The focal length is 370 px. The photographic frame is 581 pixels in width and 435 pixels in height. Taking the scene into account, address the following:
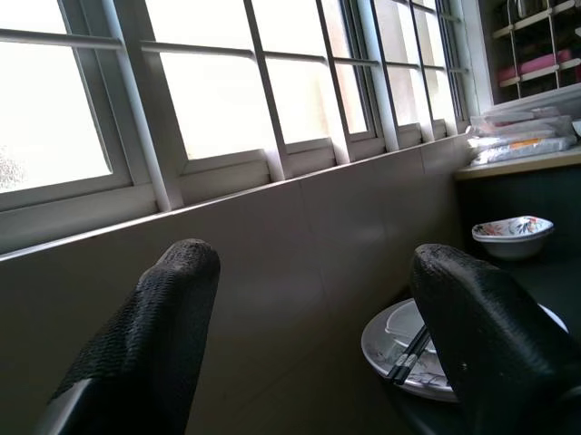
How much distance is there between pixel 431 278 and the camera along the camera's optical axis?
9.0cm

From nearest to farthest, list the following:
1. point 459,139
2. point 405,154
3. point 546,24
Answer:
point 405,154 < point 459,139 < point 546,24

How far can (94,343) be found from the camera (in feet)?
0.205

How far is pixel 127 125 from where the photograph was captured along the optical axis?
427 mm

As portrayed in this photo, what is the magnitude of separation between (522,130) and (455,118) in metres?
0.232

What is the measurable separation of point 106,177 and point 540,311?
438mm

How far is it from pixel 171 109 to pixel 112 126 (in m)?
0.078

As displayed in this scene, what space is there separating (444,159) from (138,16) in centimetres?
71.4

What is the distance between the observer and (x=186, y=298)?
0.076 metres

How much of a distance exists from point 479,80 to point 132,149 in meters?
1.158

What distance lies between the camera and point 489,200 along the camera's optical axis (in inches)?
34.67

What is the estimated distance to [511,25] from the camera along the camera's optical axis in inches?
45.83

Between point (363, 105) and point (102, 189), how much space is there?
1.986ft

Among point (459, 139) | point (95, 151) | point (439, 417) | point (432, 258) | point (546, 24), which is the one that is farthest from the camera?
point (546, 24)

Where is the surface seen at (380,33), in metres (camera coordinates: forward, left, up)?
(0.892, -0.214, 0.448)

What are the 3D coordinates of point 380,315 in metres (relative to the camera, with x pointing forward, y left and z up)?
(0.512, -0.122, -0.138)

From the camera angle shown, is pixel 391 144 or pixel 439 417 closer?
pixel 439 417

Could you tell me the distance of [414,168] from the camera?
77.9cm

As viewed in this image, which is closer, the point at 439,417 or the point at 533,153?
the point at 439,417

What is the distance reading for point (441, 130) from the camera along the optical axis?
1079 millimetres

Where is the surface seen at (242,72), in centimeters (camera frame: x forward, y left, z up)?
(56.9, 7.8, 22.3)

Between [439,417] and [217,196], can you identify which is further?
[217,196]

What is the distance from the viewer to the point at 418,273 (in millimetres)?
98
